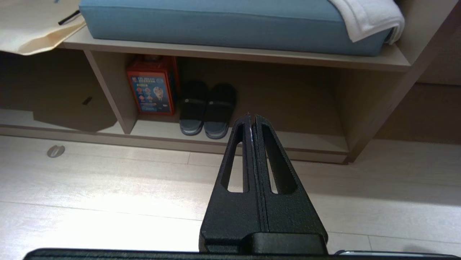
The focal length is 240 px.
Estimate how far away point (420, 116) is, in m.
1.017
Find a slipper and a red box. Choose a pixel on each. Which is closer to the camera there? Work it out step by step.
Slipper: pixel (223, 93), depth ~ 93.7 cm
Red box: pixel (152, 69), depth ~ 77.3 cm
Depths: 77.3 < 93.7
Closer to the camera: red box
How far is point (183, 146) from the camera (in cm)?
86.1
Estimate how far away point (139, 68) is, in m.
0.774
